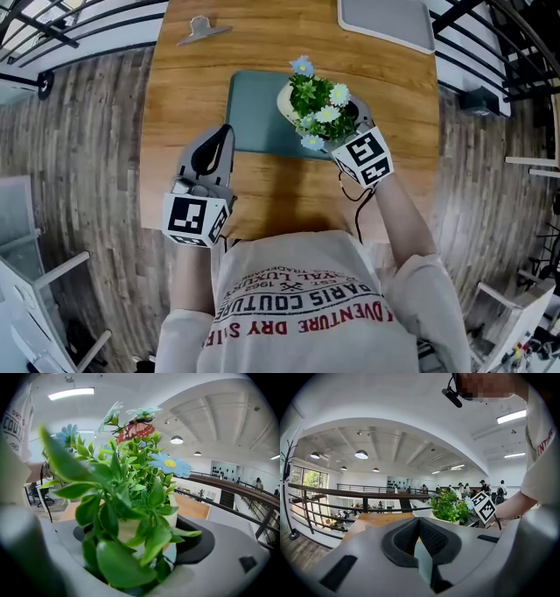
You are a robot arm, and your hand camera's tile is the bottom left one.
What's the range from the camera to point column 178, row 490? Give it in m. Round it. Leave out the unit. 0.78
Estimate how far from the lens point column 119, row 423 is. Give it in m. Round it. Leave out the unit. 2.00
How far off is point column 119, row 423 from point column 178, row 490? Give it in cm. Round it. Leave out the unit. 306
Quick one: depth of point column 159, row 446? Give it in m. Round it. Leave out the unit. 6.00
